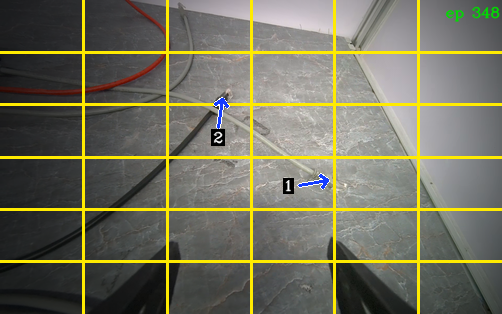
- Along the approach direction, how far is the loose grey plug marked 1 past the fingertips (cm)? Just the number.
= 10.8
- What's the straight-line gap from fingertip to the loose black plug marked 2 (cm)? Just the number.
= 19.6
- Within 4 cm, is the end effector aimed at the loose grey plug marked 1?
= No.
